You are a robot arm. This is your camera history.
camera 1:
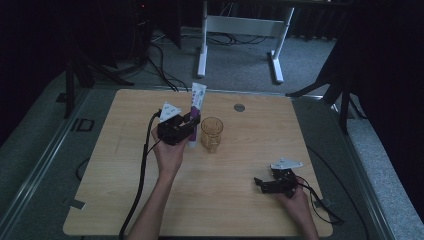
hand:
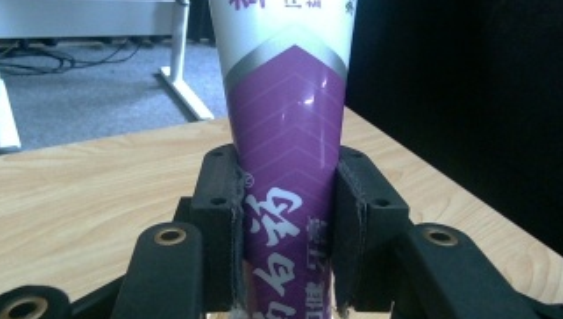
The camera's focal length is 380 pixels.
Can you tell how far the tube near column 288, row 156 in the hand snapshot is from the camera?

Estimated at 0.088 meters.

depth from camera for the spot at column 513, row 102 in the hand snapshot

About 1.163 meters from the camera.

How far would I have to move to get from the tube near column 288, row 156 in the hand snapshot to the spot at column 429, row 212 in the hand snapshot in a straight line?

0.413 meters or so.

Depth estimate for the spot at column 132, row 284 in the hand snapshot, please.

The camera is 0.059 meters from the spot at column 132, row 284 in the hand snapshot.

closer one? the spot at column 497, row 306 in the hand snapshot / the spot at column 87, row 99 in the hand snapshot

The spot at column 497, row 306 in the hand snapshot is nearer.

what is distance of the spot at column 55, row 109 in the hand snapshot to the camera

1.436 meters from the camera.

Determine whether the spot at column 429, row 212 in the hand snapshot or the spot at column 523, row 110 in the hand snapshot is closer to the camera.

That's the spot at column 429, row 212 in the hand snapshot.

